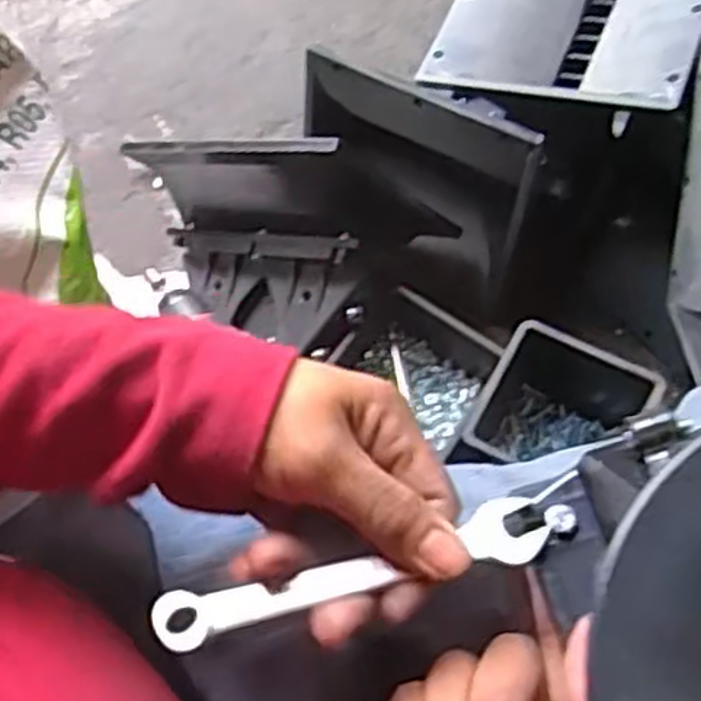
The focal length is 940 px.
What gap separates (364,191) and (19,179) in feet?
1.178

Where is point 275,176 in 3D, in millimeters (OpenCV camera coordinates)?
(-67, -155, 829)

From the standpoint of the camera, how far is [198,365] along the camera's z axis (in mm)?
322

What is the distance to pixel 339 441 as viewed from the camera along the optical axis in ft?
1.051

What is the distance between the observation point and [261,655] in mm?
392

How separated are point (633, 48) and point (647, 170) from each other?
0.391 feet

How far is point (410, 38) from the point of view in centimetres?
113.4

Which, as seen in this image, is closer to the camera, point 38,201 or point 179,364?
point 179,364

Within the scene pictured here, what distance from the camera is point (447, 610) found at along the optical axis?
38.6 centimetres

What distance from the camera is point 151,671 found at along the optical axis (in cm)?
38.5

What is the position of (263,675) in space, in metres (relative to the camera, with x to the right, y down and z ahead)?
(-0.035, 0.132, 0.389)

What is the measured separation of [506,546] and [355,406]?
0.231ft

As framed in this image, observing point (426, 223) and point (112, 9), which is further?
point (112, 9)

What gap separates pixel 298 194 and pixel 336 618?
1.861 feet

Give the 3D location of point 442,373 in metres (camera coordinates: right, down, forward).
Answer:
(0.086, 0.021, 0.885)

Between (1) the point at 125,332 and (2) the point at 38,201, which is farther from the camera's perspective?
(2) the point at 38,201

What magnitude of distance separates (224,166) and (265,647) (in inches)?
21.15

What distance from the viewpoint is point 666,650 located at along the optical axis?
0.175 metres

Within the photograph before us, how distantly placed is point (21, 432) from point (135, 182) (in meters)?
0.756

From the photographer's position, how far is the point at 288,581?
1.088ft

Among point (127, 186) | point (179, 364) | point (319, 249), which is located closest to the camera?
point (179, 364)

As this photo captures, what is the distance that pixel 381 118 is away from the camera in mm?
874

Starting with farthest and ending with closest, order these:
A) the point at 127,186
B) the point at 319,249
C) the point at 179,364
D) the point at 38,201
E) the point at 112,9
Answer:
the point at 112,9 > the point at 127,186 > the point at 319,249 > the point at 38,201 > the point at 179,364
